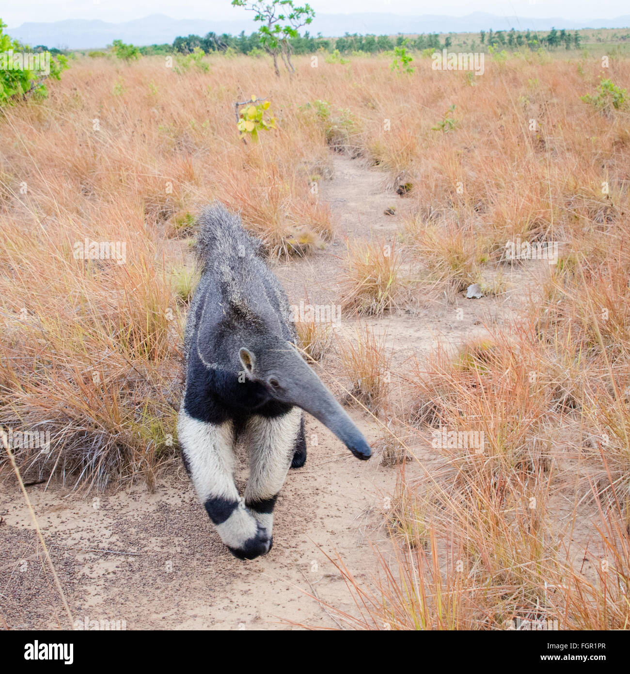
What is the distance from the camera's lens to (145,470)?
137 inches

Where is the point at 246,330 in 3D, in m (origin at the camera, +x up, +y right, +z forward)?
(0.03, -0.31, 2.53)

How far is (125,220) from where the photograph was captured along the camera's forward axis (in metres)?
5.54

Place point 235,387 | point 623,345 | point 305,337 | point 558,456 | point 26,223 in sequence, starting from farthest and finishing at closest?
point 26,223
point 305,337
point 623,345
point 558,456
point 235,387

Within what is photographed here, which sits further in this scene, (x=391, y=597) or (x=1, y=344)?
(x=1, y=344)

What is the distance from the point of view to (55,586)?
2.79 metres

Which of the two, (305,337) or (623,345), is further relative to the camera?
(305,337)

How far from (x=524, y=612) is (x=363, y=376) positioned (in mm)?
2117

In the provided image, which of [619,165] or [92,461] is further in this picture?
[619,165]

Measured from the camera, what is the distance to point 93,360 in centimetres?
381

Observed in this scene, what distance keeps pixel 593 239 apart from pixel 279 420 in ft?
12.8

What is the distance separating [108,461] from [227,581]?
3.91 feet

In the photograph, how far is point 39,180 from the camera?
6.96 metres

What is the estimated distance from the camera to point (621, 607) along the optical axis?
199 cm

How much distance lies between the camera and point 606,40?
22984 millimetres

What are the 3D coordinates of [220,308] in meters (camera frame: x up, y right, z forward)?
(0.14, -0.46, 2.68)

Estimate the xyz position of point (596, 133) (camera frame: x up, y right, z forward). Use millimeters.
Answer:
(2886, 3984, 7867)

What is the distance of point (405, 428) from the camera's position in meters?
3.53

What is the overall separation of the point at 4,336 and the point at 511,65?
1353 cm

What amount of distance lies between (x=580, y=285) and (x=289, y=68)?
12.1m

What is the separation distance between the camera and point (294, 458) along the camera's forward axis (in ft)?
12.3
